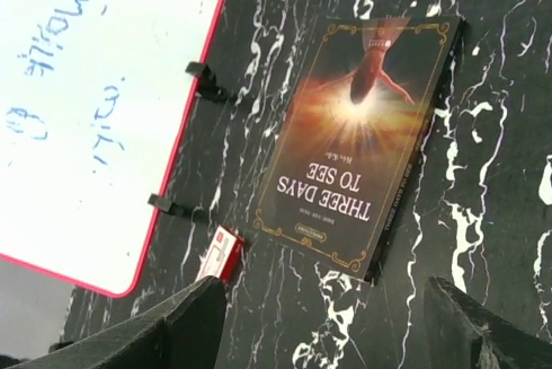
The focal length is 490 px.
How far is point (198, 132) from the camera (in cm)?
61.6
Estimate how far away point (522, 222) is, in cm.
29.4
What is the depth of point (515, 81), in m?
0.321
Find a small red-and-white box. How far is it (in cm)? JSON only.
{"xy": [221, 257], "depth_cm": 48.8}
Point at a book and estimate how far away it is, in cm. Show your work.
Position in the image: (354, 130)
Endpoints: (308, 254), (396, 17)
Apparent size = sqrt((396 - 308)^2 + (254 - 17)^2) = 253 px
Actual size: about 20.7 cm
Distance from the camera = focal length * actual size / apparent size = 490 * 20.7 / 253 = 40.1 cm
